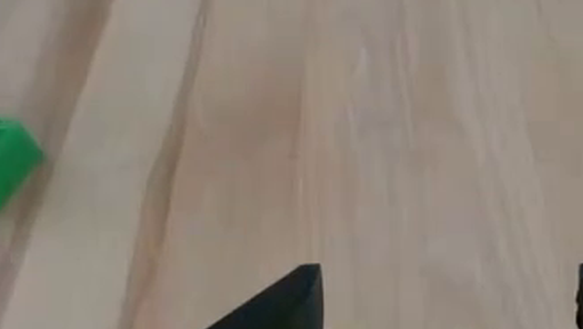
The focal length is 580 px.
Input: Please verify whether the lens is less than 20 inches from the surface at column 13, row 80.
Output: yes
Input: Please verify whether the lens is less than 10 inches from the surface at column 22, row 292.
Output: yes
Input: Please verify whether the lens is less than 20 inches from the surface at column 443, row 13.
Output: yes
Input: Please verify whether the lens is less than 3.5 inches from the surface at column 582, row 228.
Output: no
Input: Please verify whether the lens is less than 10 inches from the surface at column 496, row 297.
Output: yes
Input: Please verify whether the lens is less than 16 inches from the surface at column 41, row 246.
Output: yes
